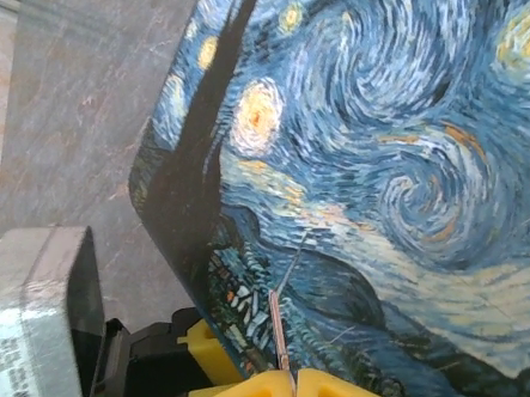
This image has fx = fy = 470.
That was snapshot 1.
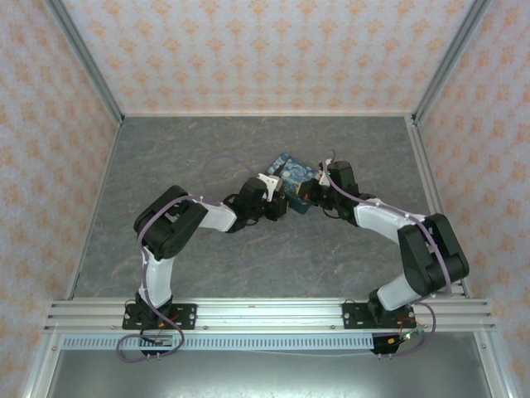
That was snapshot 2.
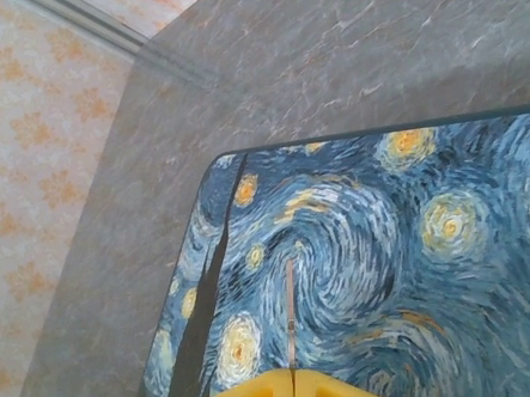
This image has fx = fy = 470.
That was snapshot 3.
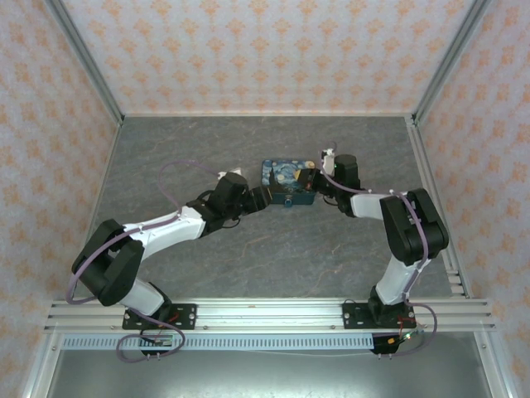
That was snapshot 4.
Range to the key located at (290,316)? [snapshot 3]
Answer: 5 inches.
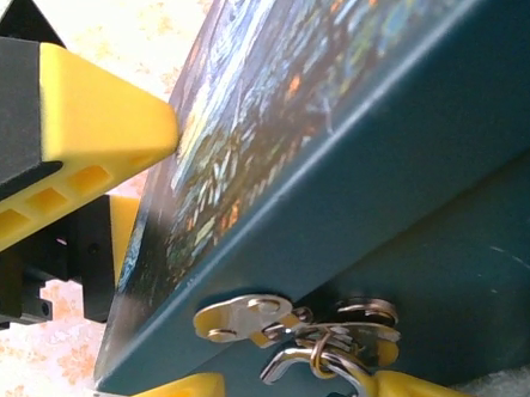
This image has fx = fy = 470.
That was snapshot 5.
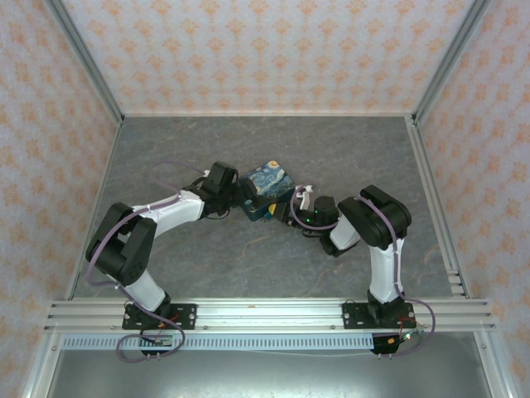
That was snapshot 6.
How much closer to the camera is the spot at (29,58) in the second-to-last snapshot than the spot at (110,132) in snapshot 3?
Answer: 23 inches.
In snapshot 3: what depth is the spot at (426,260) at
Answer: 4 inches.
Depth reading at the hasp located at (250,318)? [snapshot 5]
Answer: 3 inches.
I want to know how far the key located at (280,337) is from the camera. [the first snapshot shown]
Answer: 5 inches.
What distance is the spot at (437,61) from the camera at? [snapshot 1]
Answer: 4 inches.
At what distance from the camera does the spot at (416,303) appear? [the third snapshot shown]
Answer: 4 inches.
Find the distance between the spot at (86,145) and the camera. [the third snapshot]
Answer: 30 inches.
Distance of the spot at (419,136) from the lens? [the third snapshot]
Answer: 4 inches.
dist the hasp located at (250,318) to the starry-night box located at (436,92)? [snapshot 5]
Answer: 2 inches.
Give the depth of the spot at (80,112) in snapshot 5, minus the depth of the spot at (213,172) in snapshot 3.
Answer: -3 inches.
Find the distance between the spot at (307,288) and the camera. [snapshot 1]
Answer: 4 inches.
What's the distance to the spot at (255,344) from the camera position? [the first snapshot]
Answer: 5 inches.
